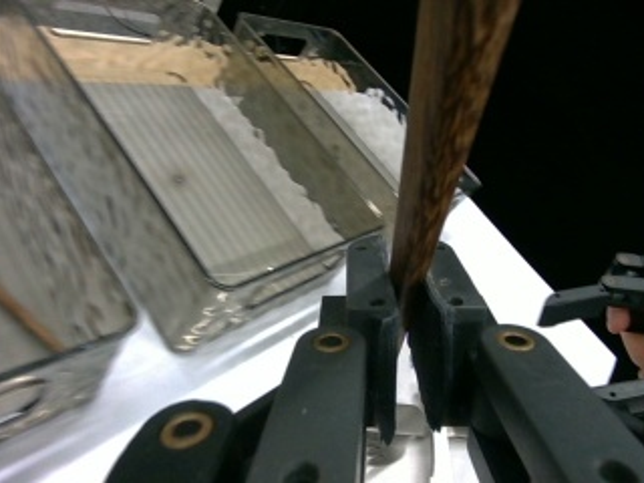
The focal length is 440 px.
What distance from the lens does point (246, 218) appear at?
1.190ft

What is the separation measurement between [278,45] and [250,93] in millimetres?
136

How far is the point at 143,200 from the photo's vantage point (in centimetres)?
23.8

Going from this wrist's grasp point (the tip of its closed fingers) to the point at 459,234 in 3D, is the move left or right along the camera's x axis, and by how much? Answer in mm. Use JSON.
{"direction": "right", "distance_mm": 150}

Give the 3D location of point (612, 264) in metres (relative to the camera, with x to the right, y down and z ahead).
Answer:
(0.185, 0.015, 0.261)

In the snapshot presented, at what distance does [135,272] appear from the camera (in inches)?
10.48

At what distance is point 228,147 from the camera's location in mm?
406

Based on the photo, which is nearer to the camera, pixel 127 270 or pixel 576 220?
pixel 127 270

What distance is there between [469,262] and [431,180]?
46.1 centimetres

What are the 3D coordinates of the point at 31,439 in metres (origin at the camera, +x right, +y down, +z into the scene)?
(-0.132, 0.091, 0.210)

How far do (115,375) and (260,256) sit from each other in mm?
133

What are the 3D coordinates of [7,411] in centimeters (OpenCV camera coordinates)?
(-12.1, 6.6, 17.9)

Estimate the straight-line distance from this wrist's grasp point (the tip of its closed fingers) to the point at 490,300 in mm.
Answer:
398

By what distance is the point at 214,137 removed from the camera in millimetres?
404

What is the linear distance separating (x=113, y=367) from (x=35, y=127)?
174 mm

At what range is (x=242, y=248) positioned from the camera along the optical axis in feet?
1.12

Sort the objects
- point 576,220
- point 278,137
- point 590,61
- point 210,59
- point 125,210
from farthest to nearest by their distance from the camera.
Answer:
point 576,220 → point 590,61 → point 210,59 → point 278,137 → point 125,210

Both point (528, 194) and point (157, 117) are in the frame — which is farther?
point (528, 194)

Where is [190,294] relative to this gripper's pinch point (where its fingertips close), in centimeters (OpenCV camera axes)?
(-8.7, 2.0, 12.0)

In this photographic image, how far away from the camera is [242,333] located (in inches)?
11.72

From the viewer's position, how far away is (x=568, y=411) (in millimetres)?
52

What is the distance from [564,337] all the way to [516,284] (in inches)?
3.23

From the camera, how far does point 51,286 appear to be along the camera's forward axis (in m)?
0.25

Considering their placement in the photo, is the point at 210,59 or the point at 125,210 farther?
the point at 210,59

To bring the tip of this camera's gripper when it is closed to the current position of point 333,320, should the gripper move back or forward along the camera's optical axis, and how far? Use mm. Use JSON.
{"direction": "back", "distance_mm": 25}

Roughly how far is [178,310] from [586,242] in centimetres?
88.6

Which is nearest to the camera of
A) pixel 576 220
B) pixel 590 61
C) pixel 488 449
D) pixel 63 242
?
pixel 488 449
